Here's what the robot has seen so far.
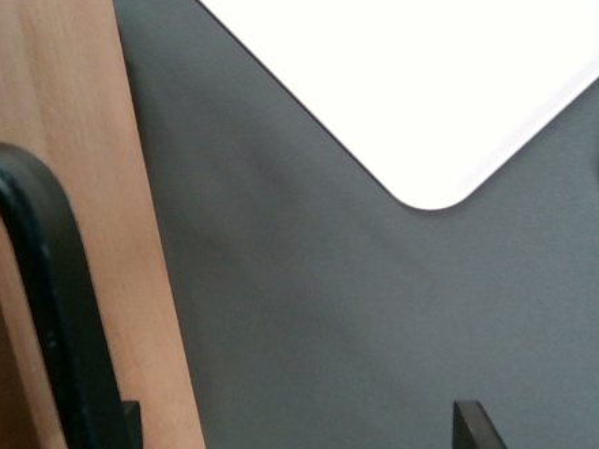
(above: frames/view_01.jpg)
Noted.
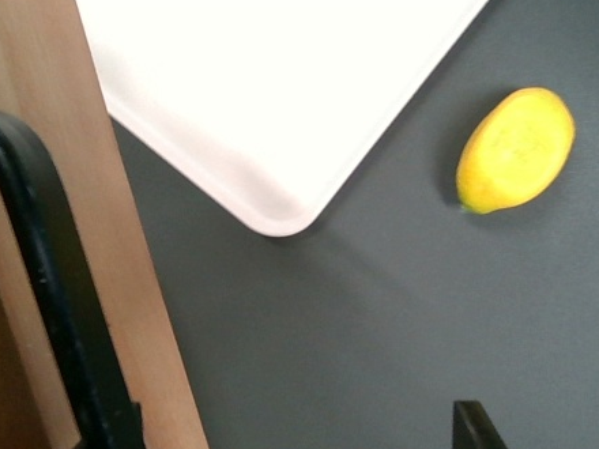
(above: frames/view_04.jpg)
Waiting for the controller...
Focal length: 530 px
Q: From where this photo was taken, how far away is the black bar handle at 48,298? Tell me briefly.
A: Approximately 10.7 centimeters.
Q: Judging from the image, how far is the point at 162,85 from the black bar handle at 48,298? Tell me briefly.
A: Close to 29.7 centimeters.
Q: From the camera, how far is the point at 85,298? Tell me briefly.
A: Depth: 11.3 centimeters.
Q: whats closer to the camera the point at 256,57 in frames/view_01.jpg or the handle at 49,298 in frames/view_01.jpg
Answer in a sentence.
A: The nearer one is the handle at 49,298 in frames/view_01.jpg.
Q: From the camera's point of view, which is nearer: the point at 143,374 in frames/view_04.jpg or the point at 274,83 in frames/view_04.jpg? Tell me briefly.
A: the point at 143,374 in frames/view_04.jpg
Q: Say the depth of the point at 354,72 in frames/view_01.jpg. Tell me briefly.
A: Looks like 34.4 centimeters.
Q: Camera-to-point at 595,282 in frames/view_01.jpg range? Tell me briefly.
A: About 34.5 centimeters from the camera.
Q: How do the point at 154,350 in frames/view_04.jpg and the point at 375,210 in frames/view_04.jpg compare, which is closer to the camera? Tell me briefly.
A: Closer: the point at 154,350 in frames/view_04.jpg
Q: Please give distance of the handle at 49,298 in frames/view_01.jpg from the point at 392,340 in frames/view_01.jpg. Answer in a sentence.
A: I'd say 31.5 centimeters.
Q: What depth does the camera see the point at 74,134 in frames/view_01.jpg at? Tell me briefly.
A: About 19.7 centimeters.
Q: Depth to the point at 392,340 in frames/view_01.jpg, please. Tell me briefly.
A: Approximately 38.6 centimeters.
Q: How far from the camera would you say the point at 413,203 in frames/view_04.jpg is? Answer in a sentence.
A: That's 36.2 centimeters.
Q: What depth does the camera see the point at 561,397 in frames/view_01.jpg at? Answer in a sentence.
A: It's roughly 36.8 centimeters from the lens.
